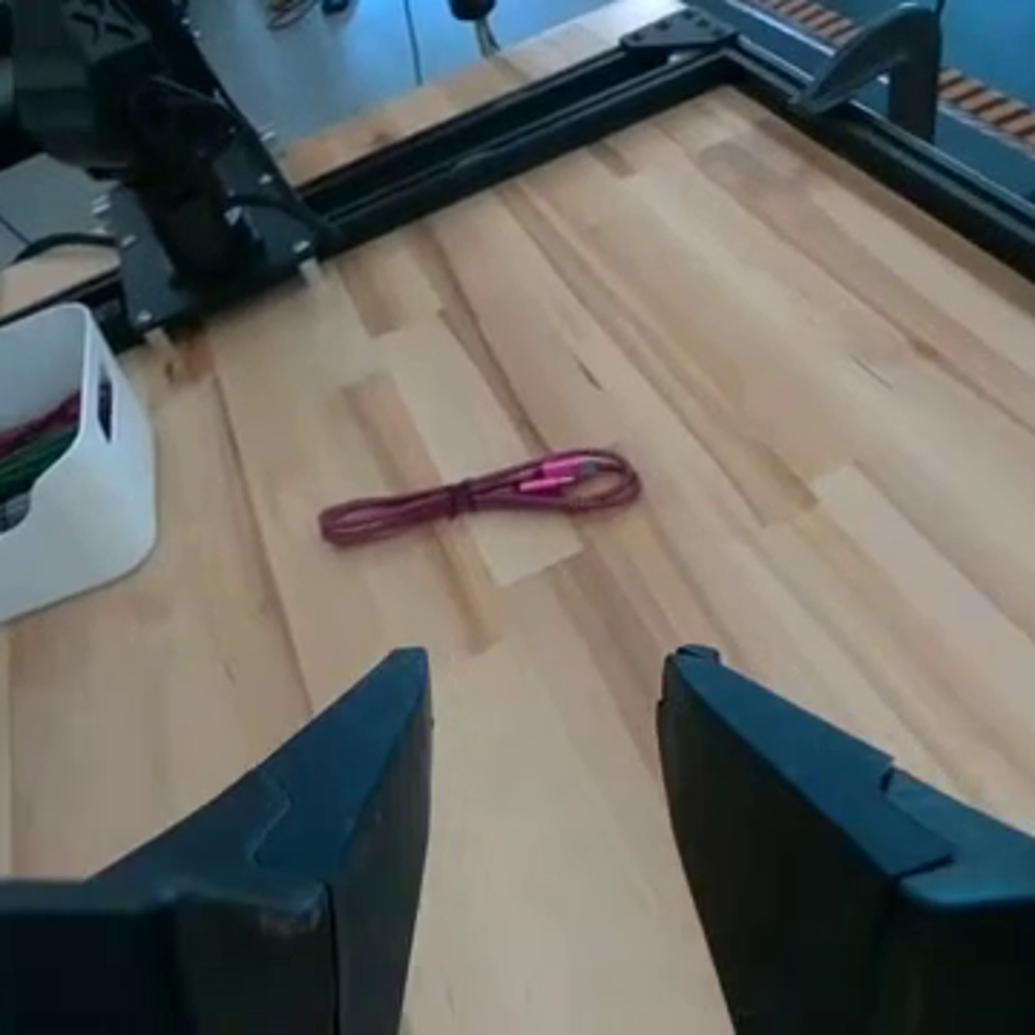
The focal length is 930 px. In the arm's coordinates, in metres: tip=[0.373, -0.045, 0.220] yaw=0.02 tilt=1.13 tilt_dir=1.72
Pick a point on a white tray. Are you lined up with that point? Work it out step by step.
White tray: pixel (15, 562)
Spot straight below the gripper: below the picture
Gap right in the picture: about -0.283 m
Gap up in the picture: about 0.226 m
Picture right, in the arm's axes = (cos(yaw), sin(yaw)) = (cos(0.02), sin(0.02)) = (1.000, 0.020)
Picture up, in the arm's axes = (-sin(yaw), cos(yaw)) = (-0.020, 1.000)
Move = gap right * picture right + gap up * picture up = -0.283 * (1.000, 0.020) + 0.226 * (-0.020, 1.000) = (-0.288, 0.220) m
Goal = tip + move = (0.373, -0.045) + (-0.288, 0.220) = (0.085, 0.175) m
Distance to move = sqrt((-0.288)^2 + 0.220^2) = 0.362 m
Lined up (within 0.02 m)? 0.362 >= 0.02, so no
